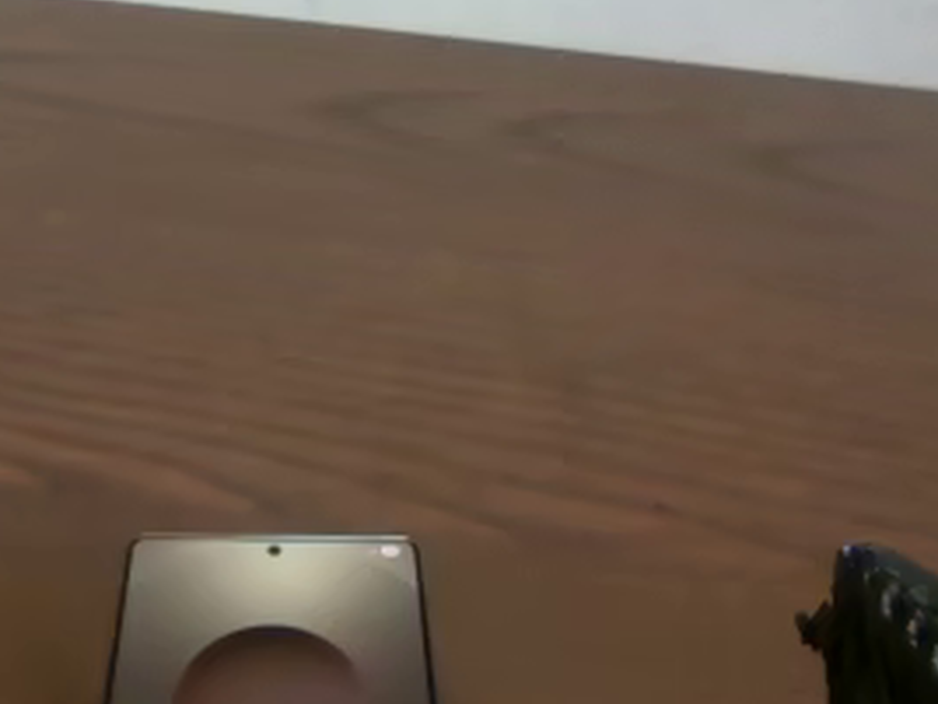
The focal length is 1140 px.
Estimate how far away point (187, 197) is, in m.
0.454
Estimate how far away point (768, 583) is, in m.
0.312
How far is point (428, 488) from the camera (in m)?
0.332
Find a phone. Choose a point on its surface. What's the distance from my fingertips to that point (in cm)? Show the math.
Where the fingertips would meet: at (334, 607), depth ≈ 9.5 cm
Phone: at (264, 677), depth ≈ 27.5 cm
Forward = object depth − fingertip depth = 27.5 − 9.5 = 18.0 cm
Right of the fingertips ≈ -1.9 cm
Down from the fingertips ≈ 8.1 cm
Total distance = √(forward² + right² + down²) = √(18.0² + (-1.9)² + 8.1²) = 19.8 cm
